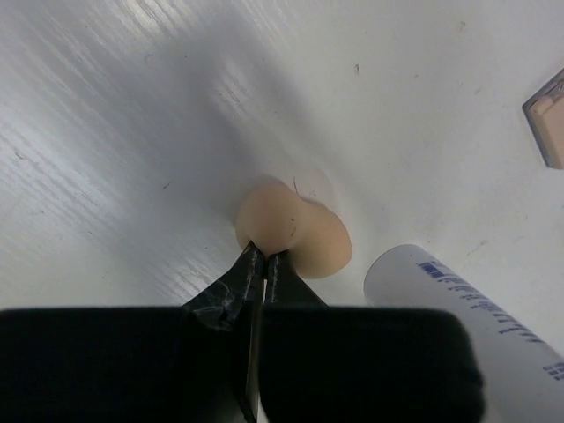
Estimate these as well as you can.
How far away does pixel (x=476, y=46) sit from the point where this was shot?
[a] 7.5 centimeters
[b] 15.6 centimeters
[b]
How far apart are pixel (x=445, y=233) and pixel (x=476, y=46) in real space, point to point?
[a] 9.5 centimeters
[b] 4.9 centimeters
[a]
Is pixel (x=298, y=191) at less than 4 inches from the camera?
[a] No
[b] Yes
[a]
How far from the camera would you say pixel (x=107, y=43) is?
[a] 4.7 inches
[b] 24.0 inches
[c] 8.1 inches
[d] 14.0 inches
[a]
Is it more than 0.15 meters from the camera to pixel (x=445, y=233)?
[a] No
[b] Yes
[b]
